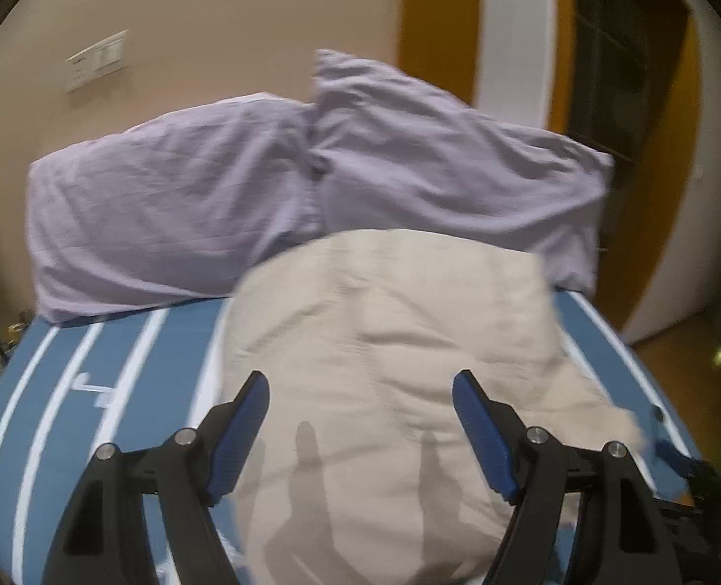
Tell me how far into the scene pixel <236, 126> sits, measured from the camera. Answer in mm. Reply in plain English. From the lens, pixel <236, 126> is about 374 mm away.
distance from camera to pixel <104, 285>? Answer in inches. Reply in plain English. Pixel <104, 285> sits 15 in from the camera.
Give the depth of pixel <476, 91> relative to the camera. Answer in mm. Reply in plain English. The depth of pixel <476, 91> is 465 mm.
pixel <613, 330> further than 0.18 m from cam yep
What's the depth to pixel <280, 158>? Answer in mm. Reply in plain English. Relative to the camera, pixel <280, 158> sits at a depth of 416 mm.
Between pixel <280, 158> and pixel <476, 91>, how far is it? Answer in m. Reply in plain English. Going straight from pixel <476, 91> to pixel <280, 158> covers 0.40 m.
